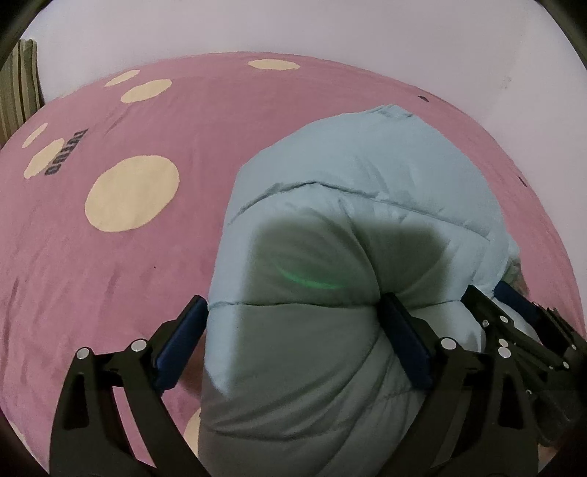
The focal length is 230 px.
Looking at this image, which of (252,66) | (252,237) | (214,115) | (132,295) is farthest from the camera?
(252,66)

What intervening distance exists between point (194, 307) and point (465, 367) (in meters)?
0.112

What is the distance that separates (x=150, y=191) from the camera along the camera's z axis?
0.502 ft

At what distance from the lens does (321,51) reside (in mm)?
454

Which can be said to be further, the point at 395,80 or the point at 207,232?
the point at 395,80

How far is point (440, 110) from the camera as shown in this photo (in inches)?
16.43

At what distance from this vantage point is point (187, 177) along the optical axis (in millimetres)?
165

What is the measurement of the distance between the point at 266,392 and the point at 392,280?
0.240 feet

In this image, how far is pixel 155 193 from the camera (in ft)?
0.500

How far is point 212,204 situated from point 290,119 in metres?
0.153

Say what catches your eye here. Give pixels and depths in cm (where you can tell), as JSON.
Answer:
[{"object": "pale blue quilted puffer jacket", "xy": [367, 176], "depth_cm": 9.0}, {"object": "white wall", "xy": [293, 26]}, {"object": "pink bedspread", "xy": [109, 275], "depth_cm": 11.1}]

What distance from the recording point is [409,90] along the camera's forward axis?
0.454 metres

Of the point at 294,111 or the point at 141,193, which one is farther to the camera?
the point at 294,111

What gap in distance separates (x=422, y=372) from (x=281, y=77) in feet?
1.423

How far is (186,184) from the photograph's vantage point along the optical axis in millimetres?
161

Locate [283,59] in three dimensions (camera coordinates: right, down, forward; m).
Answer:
(-0.023, -0.427, 0.410)

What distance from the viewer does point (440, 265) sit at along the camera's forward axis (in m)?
0.097

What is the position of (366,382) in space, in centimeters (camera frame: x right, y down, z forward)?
(3.0, 5.8, 7.6)
